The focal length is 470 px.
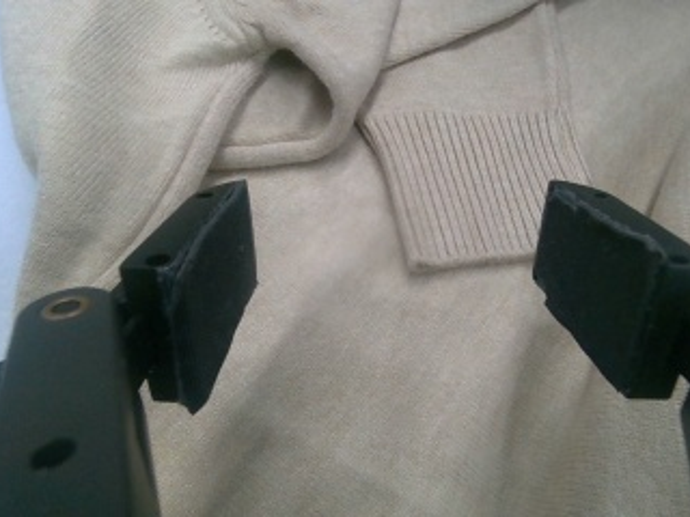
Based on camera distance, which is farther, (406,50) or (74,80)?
(406,50)

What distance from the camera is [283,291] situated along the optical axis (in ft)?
0.459

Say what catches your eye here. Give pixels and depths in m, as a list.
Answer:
- sweater [361,356]: 0.134 m
- ribbed cuff [473,179]: 0.162 m

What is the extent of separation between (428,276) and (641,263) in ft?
0.246

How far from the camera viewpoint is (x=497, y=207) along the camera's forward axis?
6.18 inches

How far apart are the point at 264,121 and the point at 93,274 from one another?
77 millimetres

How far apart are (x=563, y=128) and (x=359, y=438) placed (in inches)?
5.40

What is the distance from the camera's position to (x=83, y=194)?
0.125 metres

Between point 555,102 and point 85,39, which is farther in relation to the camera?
point 555,102

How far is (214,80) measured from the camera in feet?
0.526

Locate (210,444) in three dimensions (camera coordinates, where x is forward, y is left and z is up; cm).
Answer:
(11.7, 3.3, -4.6)

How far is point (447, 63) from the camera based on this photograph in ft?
0.617

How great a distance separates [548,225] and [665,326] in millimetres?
35

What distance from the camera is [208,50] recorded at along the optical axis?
163 millimetres

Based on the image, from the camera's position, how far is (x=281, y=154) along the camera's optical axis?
0.160m

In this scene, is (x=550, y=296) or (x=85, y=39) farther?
(x=85, y=39)

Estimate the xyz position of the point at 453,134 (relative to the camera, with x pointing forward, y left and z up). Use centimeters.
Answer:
(17.0, -4.0, 4.5)

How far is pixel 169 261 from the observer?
0.254 feet
